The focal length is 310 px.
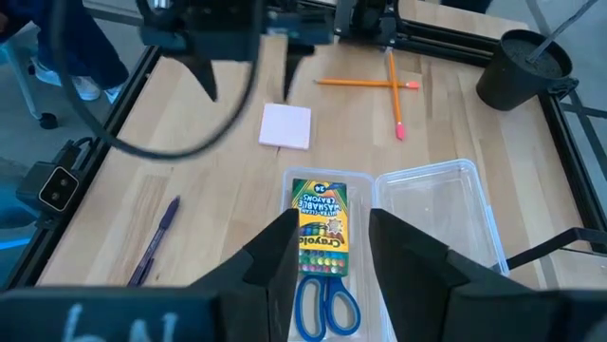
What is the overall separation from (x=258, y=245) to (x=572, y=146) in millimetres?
672

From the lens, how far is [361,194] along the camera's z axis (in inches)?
17.75

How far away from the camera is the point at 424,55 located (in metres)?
0.626

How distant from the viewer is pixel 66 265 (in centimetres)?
35.1

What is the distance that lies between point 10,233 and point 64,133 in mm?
461

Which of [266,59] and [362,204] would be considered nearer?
[362,204]

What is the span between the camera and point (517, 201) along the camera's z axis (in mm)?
484

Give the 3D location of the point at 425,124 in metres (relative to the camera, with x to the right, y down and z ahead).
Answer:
(0.212, -0.076, 0.535)

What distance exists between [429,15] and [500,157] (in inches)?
14.70

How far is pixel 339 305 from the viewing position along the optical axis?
371 mm

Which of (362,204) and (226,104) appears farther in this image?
(226,104)

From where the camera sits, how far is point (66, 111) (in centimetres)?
138.2

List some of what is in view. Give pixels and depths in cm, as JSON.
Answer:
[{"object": "green-yellow crayon box", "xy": [322, 229], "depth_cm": 37.1}, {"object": "blue-handled scissors", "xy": [326, 303], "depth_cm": 36.6}]

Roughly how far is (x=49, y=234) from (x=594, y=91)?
114.01 inches

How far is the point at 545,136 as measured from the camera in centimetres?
56.4

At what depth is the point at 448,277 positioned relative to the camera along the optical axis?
0.199ft

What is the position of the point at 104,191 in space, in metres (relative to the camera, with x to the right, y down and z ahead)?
(-0.262, 0.030, 0.399)

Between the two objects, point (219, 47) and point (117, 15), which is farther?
point (117, 15)
